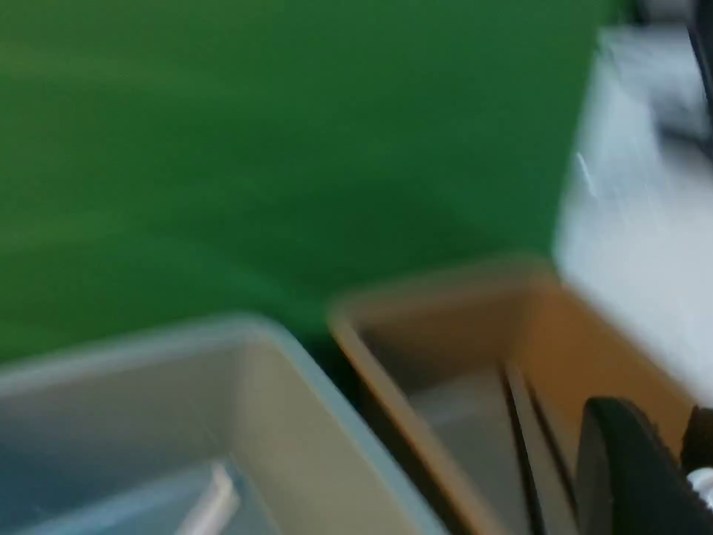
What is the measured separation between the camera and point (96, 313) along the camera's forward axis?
0.380 metres

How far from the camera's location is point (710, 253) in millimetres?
780

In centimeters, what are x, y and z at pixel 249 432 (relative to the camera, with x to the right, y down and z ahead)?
(-6.7, 10.3, 42.5)

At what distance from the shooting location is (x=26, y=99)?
30.6cm

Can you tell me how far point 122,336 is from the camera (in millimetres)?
395

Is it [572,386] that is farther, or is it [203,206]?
[572,386]

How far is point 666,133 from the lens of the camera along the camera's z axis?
1011 mm

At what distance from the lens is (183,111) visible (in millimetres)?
344

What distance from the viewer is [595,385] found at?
0.522 m

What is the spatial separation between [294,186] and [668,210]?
0.642 metres

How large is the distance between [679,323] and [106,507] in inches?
22.31

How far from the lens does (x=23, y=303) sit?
356 mm

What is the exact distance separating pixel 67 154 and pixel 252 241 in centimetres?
11.4

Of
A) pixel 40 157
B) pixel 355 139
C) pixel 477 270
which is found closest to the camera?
pixel 40 157

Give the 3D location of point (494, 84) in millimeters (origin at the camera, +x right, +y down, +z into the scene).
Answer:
(91, -121, 441)

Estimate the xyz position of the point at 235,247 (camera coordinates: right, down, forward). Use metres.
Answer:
(-0.072, -0.012, 0.404)

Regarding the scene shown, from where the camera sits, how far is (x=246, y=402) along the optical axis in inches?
16.67

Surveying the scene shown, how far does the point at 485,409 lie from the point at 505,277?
0.356 ft

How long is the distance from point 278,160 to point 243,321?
107 millimetres

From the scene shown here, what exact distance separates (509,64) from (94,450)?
0.347m

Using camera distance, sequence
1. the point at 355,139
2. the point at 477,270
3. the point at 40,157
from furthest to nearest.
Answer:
the point at 477,270, the point at 355,139, the point at 40,157

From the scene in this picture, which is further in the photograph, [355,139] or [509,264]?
[509,264]
